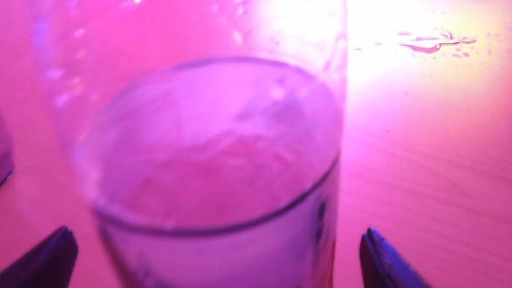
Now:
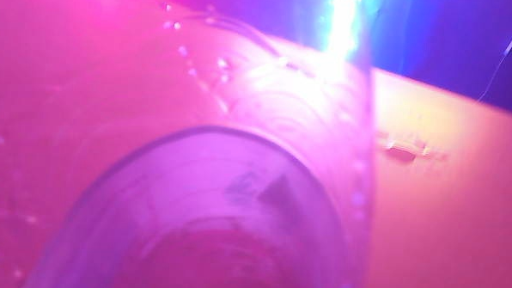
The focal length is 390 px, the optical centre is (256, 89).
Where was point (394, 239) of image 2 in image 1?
[426, 111]
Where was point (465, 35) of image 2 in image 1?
out of view
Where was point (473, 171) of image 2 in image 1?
[503, 46]
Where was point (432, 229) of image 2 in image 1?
[463, 98]
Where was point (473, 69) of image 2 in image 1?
out of view
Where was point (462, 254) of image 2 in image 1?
[496, 112]
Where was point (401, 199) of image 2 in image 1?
[430, 79]
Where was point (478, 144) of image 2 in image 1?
[506, 24]
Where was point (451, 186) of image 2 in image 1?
[480, 61]
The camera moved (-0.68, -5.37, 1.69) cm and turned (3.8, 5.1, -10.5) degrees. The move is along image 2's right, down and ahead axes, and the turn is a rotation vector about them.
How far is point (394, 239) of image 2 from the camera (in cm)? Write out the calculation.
Same point in image 1: (426, 111)
Lens distortion: small
Corrected for the turn = (426, 111) rotated by (-3.8, -5.1, 10.5) degrees = (379, 163)
Shift in y = 163 - 239 = -76 px
Pixels from centre = 163 - 89 = 74 px
Depth = (focal length × move down - pixels from centre × move ahead) / shift = (390 × (-5.37) - 74 × 1.69) / (-76) = (-2094.3 - 125.06) / (-76) = -2219.36 / (-76) = 29.2 cm
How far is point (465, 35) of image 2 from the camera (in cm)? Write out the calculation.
Same point in image 1: out of view, so can't triangulate
Estimated depth ≈ 150.6 cm
